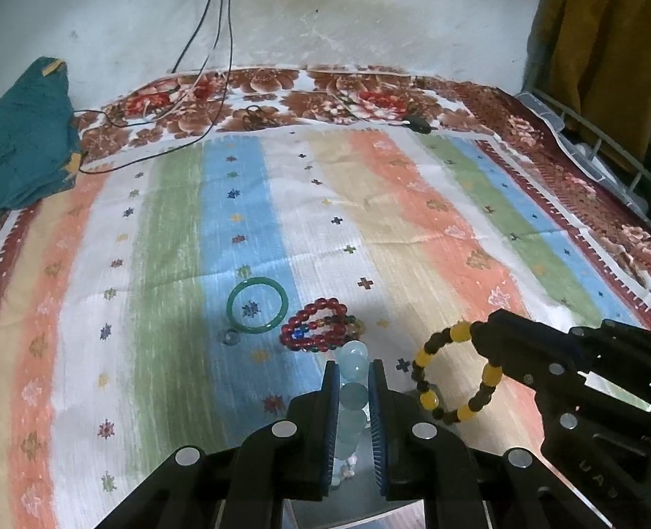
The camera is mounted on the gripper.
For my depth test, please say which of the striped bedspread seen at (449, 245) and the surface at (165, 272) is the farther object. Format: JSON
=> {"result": "striped bedspread seen at (449, 245)"}
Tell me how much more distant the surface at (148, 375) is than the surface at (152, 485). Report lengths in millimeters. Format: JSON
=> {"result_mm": 225}
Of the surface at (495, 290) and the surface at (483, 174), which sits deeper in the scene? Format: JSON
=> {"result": "surface at (483, 174)"}
